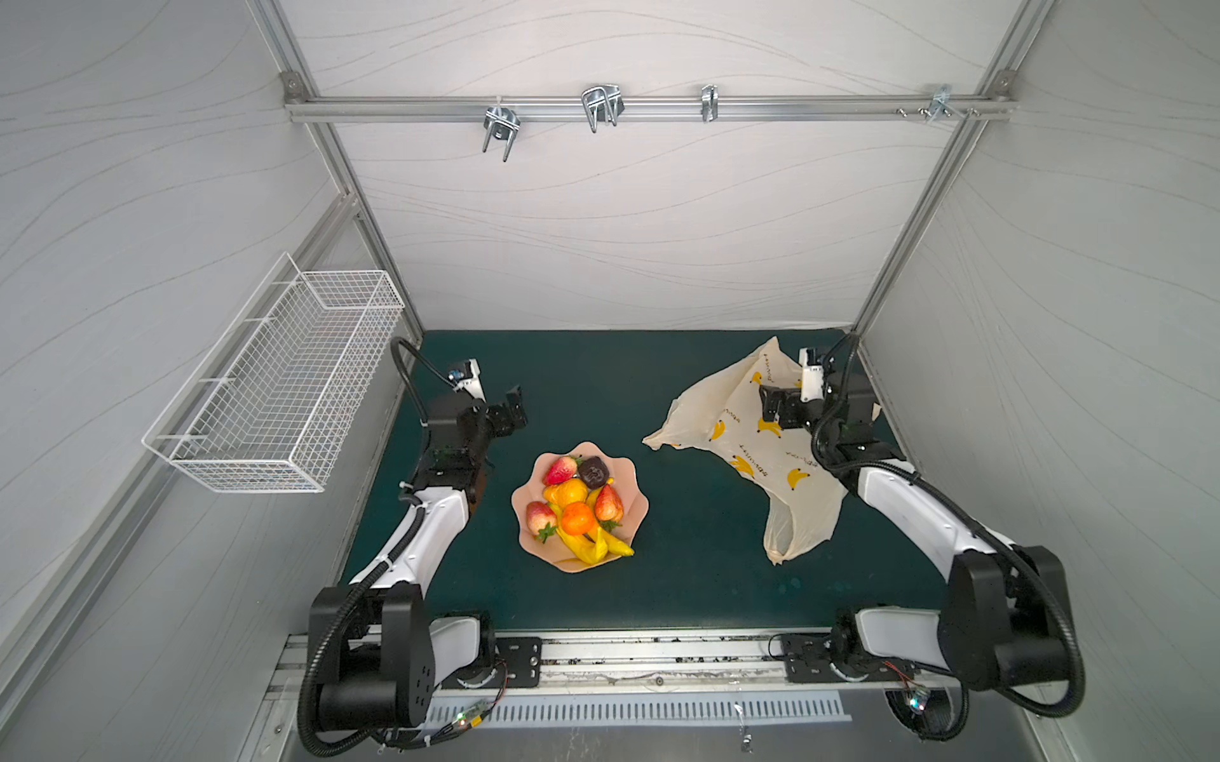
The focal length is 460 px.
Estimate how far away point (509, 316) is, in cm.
122.2
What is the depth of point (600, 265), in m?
1.122
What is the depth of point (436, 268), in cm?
110.5
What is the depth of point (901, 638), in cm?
57.7
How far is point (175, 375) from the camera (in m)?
0.579
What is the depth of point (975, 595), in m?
0.431
